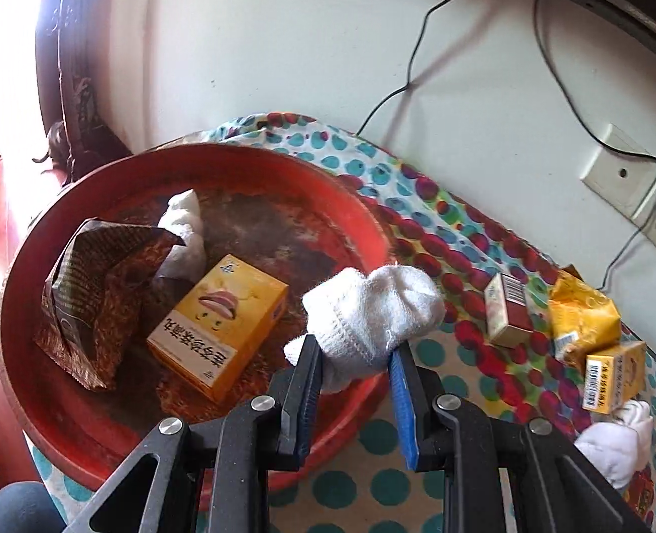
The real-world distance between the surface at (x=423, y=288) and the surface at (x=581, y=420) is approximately twenty-four centimetres.
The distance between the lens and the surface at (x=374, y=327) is eleven centimetres.
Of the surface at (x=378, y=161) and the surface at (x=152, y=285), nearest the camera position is the surface at (x=152, y=285).
